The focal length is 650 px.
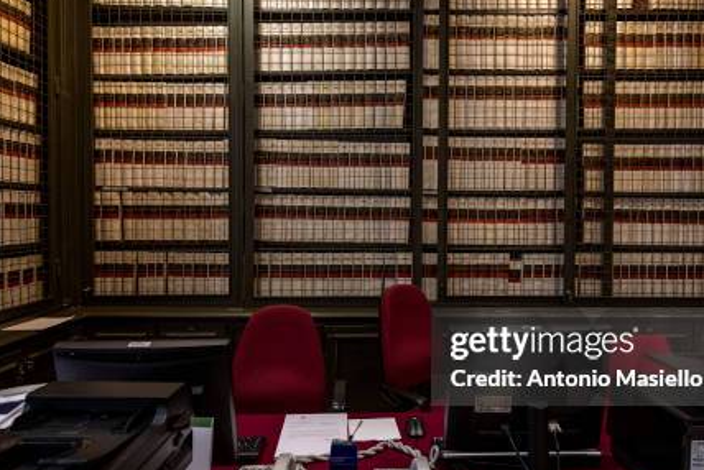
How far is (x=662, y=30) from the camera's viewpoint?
12.1 feet

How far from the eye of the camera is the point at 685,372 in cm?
169

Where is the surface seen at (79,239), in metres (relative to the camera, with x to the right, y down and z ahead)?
(-1.53, 0.02, 3.62)

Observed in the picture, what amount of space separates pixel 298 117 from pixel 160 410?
2708mm

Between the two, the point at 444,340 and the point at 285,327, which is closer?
the point at 444,340

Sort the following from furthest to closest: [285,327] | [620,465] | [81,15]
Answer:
1. [81,15]
2. [285,327]
3. [620,465]

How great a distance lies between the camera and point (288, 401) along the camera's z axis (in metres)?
2.67

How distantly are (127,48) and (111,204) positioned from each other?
0.89 metres

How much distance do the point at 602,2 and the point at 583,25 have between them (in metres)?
0.17

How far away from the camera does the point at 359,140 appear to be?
369 cm

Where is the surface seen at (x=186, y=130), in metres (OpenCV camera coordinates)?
(-0.94, -0.59, 3.67)

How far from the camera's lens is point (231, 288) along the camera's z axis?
3673mm

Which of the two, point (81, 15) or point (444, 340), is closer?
point (444, 340)

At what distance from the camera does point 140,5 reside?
143 inches

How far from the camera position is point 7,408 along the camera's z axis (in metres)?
1.38

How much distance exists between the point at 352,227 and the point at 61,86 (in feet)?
5.76

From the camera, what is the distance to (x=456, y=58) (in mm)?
3693

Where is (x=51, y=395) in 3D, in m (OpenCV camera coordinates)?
(-0.57, 0.31, 1.22)

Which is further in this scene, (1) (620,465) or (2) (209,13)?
(2) (209,13)

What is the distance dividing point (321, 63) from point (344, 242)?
1.02 metres

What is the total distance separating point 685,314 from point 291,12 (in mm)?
2728

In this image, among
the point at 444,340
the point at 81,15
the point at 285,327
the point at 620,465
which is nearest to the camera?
the point at 620,465

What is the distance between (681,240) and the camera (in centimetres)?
375
